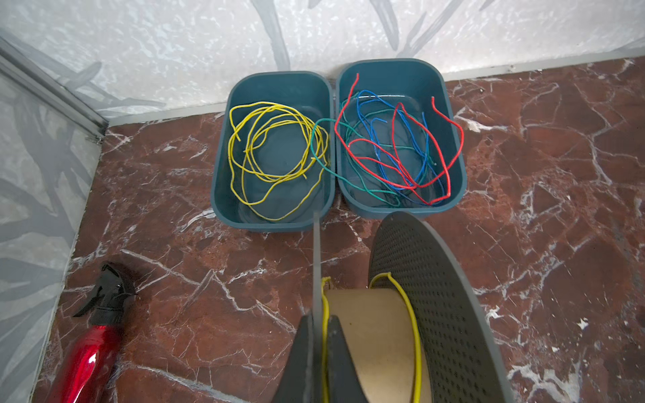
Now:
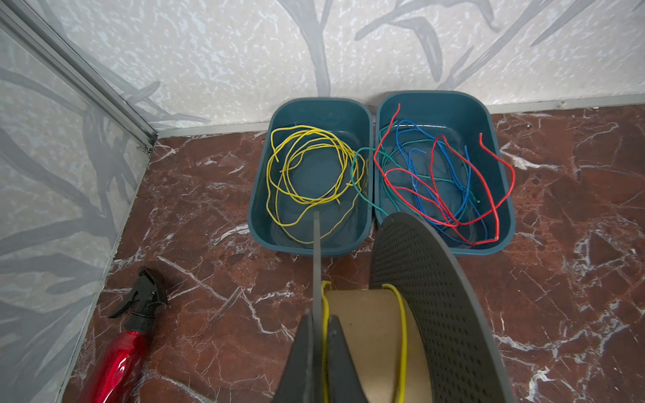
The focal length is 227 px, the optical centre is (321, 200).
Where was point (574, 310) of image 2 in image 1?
[520, 254]
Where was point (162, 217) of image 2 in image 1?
[122, 209]
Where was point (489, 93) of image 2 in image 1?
[445, 60]
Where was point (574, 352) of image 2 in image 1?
[520, 290]
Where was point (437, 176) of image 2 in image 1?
[399, 144]
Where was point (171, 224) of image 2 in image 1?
[132, 215]
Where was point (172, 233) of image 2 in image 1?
[134, 224]
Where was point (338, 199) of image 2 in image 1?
[304, 175]
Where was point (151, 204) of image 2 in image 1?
[108, 196]
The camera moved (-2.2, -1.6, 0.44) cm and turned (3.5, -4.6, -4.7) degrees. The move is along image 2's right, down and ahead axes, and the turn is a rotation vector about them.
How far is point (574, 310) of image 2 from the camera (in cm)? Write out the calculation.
Match in image 1: (520, 254)
Lens distortion: small, but non-square pixels can throw off triangulation
Depth by eye ≈ 28.3 cm
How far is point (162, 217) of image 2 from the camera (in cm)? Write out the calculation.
Match in image 1: (122, 209)
Lens distortion: small
Without the rotation = (122, 209) rotated by (-3.5, 4.6, 4.7) degrees = (151, 207)
Disparity in x = 151 − 162 = -11 px
Pixels from centre = 151 − 321 = -170 px
Depth = (focal length × move right − pixels from centre × move ahead) / disparity = (227 × (-2.2) − (-170) × 0.44) / (-11) = (-499.4 − (-74.8)) / (-11) = -424.6 / (-11) = 38.6 cm
